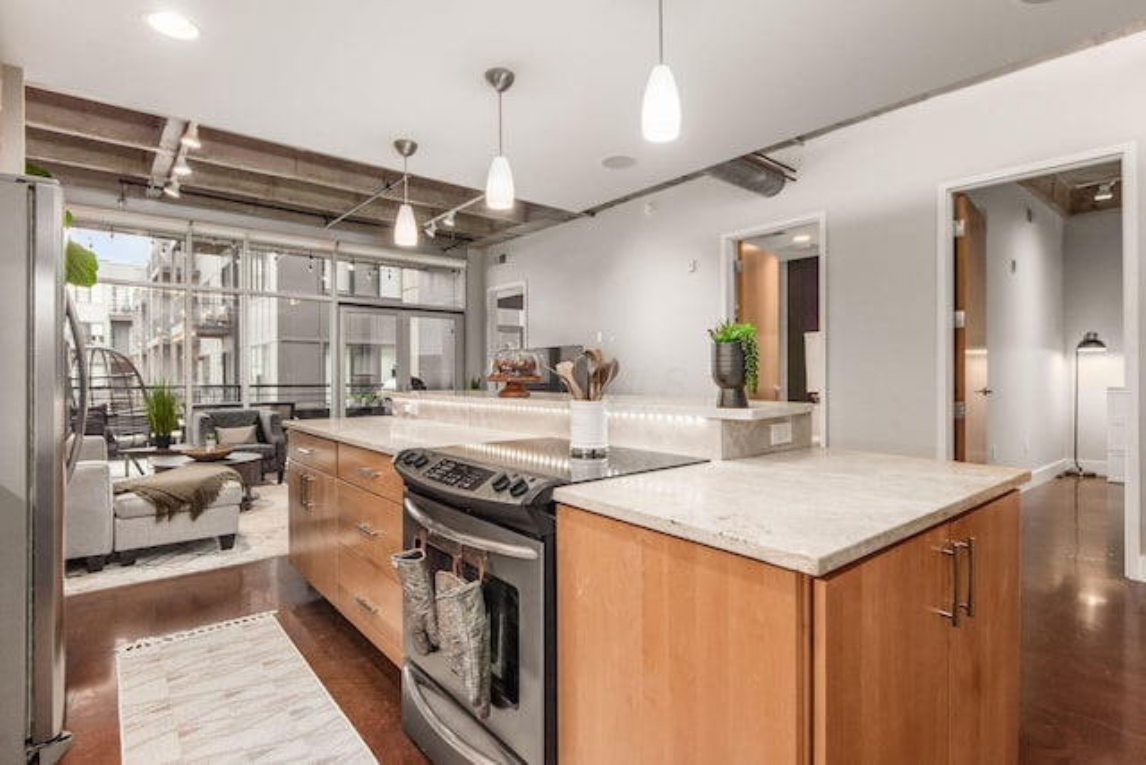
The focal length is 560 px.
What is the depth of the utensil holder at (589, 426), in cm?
175.6
